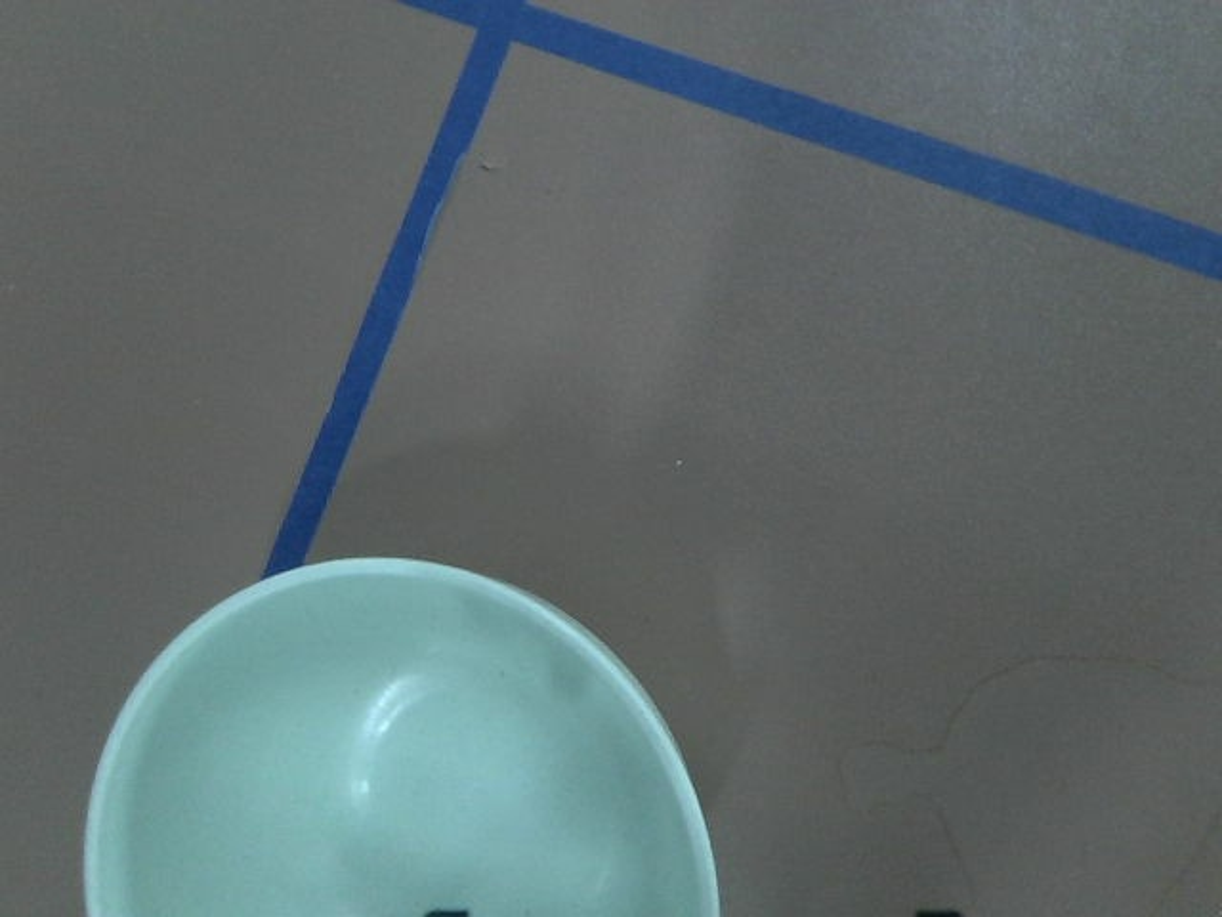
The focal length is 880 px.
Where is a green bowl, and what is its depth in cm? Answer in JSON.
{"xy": [375, 736], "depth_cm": 23.1}
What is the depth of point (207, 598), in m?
0.247
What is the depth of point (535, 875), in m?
0.225
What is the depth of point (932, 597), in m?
0.212
